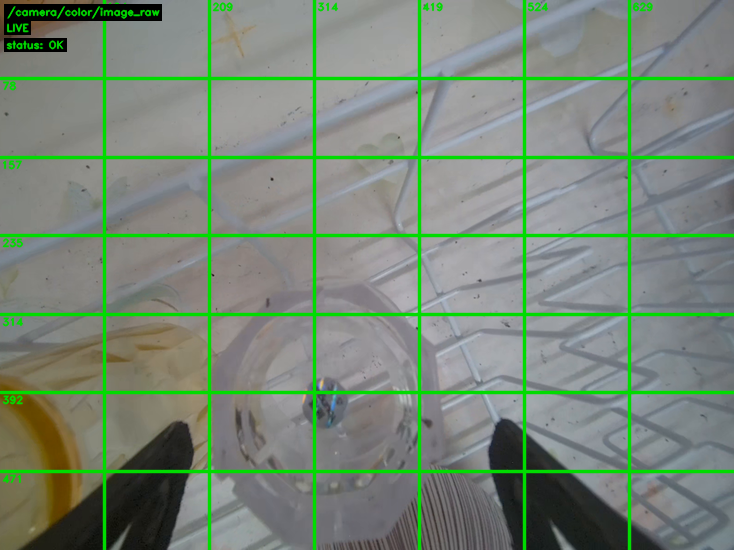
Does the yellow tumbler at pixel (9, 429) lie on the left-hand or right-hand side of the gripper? left
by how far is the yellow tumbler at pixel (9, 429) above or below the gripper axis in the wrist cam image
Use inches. up: 0.5
